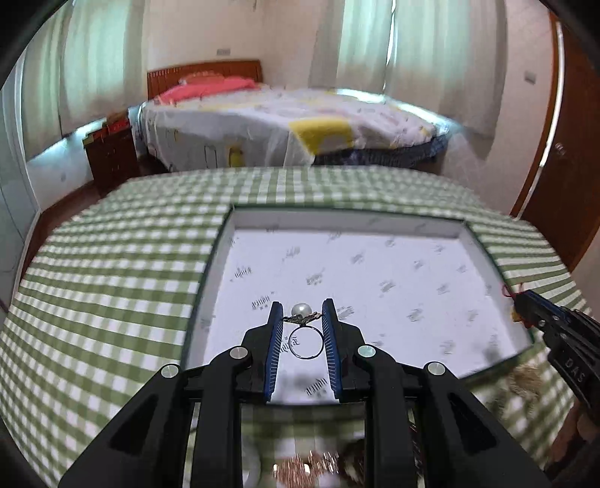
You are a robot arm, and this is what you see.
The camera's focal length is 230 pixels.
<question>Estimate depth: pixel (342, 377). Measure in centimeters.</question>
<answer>Roughly 6.8 cm from the viewpoint.</answer>
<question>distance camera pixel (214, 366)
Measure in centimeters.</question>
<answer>Around 7.0 cm.</answer>
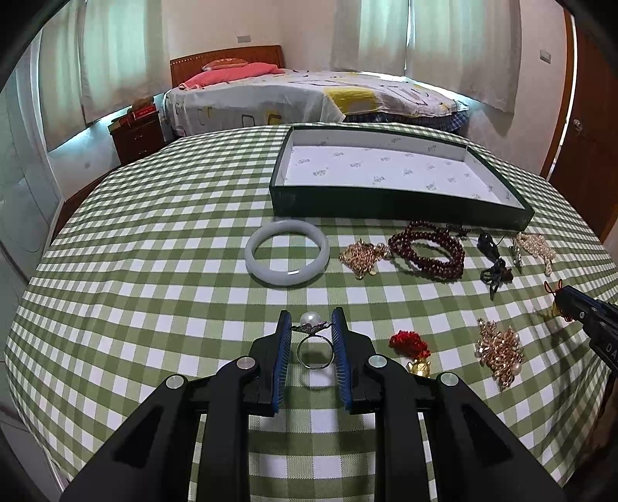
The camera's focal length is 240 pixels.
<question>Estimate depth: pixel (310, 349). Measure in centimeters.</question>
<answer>Roughly 13.9 cm from the viewpoint.</answer>
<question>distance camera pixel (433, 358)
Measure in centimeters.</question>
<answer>Around 13.0 cm.</answer>
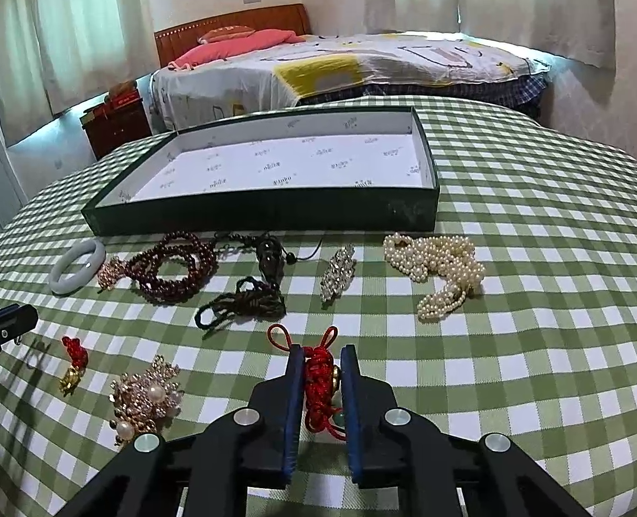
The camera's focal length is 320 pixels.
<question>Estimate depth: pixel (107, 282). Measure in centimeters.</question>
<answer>Roughly 21.8 cm from the viewpoint.</answer>
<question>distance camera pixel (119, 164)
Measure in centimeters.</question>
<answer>Around 47.4 cm.</answer>
